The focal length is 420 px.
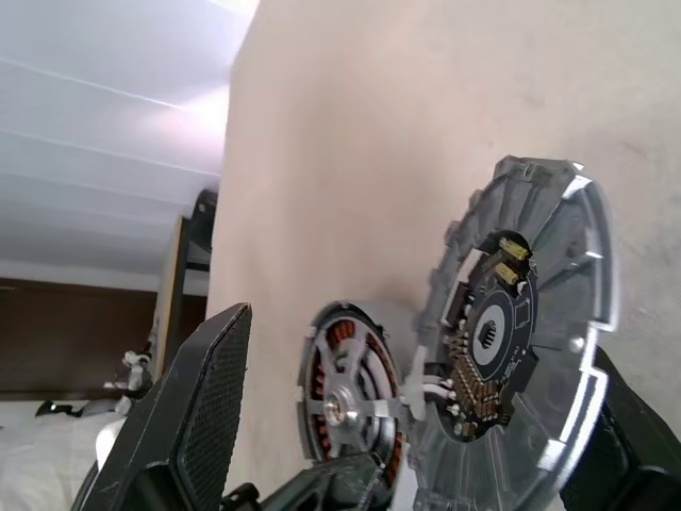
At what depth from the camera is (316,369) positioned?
20.7cm

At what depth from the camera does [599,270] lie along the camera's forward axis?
65 mm

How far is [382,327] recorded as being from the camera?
0.167 metres

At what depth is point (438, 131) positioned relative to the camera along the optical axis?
180 millimetres

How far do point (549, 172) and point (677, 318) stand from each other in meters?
0.049

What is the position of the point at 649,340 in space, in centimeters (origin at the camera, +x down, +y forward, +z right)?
(2.0, 9.8, 7.4)

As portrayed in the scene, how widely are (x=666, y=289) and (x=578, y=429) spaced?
0.182 feet

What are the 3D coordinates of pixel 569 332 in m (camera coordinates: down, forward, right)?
(0.013, 0.068, 0.038)

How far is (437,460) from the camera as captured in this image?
0.311 feet

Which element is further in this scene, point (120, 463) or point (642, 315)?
point (642, 315)

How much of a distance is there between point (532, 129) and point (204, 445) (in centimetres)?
13.2

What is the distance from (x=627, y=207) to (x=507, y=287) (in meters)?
0.045

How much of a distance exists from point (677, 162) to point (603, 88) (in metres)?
0.031

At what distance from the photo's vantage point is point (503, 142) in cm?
14.7

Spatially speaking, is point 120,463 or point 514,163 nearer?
point 120,463

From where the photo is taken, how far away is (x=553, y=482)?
6.3 cm

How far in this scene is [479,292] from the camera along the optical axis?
3.94 inches

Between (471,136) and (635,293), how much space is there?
0.084 meters

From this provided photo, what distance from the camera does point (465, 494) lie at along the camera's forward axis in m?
0.078

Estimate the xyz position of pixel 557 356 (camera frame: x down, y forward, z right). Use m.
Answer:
(0.017, 0.068, 0.036)

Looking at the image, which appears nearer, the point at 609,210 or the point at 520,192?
the point at 609,210
